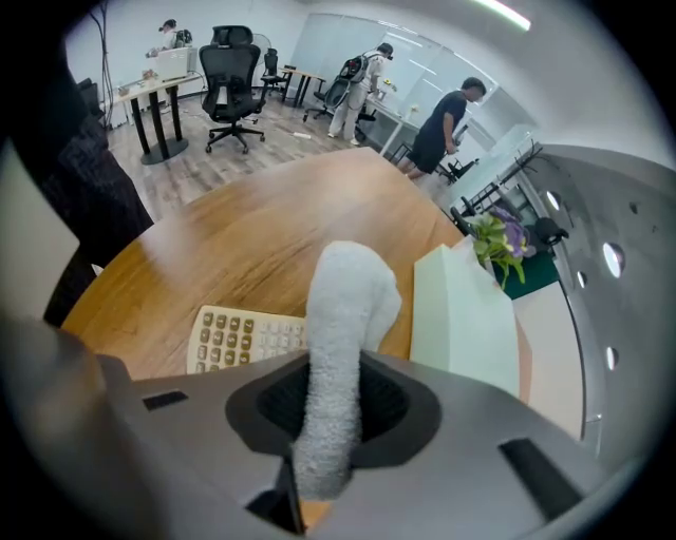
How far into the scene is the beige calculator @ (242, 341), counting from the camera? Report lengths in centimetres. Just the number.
11.3
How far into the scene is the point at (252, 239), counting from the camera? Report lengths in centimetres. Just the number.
15.7
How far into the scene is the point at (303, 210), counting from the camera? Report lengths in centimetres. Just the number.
19.9
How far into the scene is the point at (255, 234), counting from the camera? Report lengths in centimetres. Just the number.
16.1
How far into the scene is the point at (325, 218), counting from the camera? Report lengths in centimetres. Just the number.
20.8
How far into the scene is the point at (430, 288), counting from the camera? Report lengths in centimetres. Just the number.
18.9
